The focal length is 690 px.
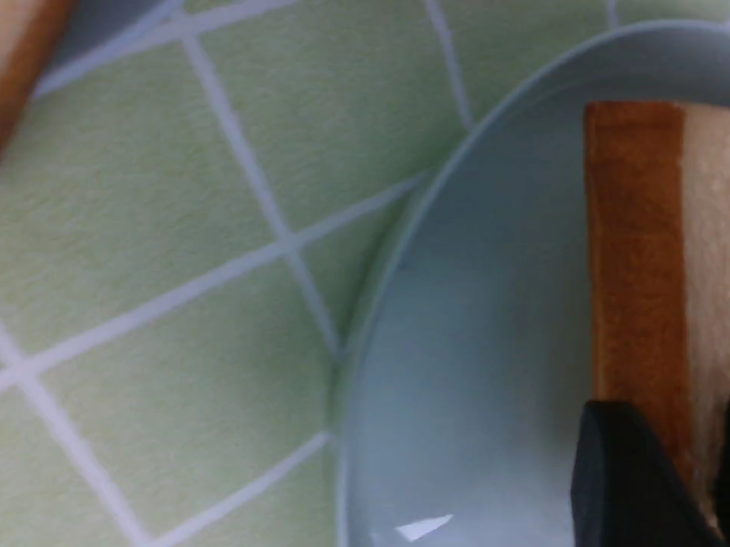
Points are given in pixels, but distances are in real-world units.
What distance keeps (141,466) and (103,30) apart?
0.074 metres

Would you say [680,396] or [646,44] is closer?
[680,396]

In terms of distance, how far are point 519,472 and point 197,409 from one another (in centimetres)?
8.2

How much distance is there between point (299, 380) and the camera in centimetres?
13.7

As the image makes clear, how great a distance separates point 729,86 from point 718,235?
8.2cm

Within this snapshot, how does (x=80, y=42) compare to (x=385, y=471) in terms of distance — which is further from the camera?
(x=385, y=471)

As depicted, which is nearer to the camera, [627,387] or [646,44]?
[627,387]

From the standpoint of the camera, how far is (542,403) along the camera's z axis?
16.7 centimetres

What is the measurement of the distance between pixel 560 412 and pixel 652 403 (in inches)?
2.60

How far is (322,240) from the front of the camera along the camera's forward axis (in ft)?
0.445

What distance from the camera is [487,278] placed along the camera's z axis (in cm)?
15.3

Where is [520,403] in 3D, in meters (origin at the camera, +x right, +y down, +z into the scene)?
(0.038, 0.031, 0.163)

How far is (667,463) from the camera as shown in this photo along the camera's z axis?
89mm

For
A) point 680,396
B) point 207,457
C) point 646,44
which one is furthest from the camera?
point 646,44

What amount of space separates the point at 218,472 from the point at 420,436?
0.043 metres

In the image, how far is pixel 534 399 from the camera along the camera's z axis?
0.165 meters

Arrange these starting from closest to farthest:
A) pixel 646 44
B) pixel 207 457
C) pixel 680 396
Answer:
pixel 680 396
pixel 207 457
pixel 646 44

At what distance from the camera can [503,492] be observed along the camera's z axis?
6.49 inches

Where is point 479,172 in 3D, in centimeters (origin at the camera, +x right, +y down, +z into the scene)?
(2.5, -2.2, 14.8)

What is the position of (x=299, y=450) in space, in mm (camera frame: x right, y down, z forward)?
(-13, 36, 140)

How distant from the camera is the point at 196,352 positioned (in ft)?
0.417

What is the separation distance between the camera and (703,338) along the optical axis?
11.1 centimetres

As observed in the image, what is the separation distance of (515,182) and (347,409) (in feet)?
0.209
